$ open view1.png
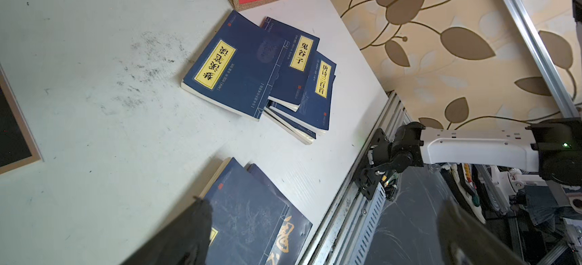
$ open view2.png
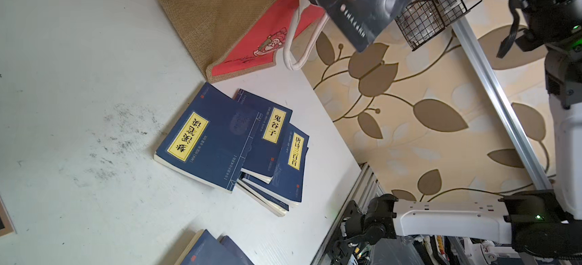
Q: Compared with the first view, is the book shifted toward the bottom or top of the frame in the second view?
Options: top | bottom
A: bottom
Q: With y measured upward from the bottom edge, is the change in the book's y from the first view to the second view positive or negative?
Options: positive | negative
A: negative
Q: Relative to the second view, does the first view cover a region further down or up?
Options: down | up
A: down
